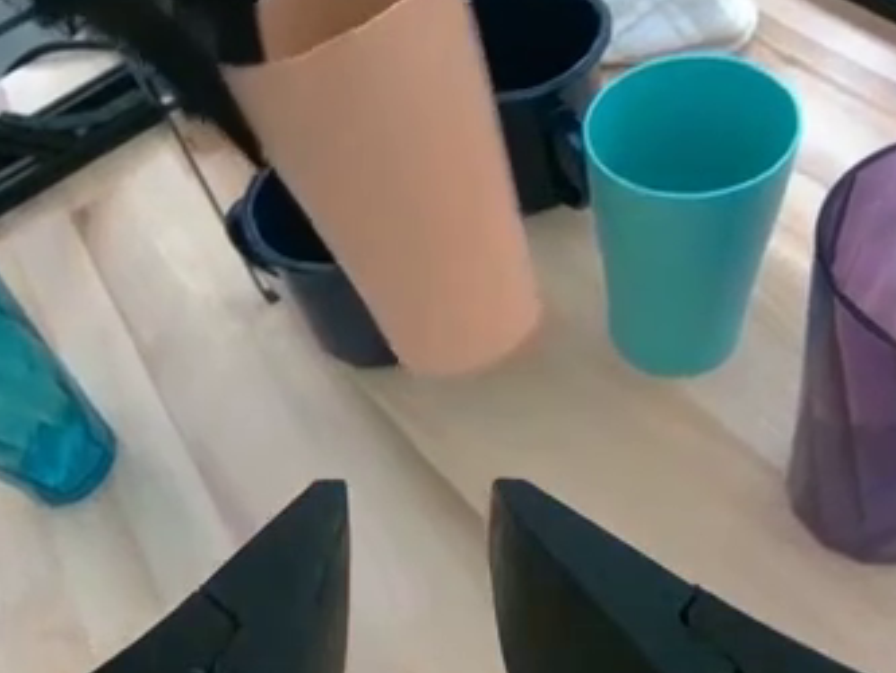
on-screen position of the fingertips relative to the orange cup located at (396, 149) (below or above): Below.
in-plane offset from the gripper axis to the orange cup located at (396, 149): 0.3 cm right and 2.5 cm up.
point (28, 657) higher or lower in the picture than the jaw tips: Lower.
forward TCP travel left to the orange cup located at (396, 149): 16.6 cm.
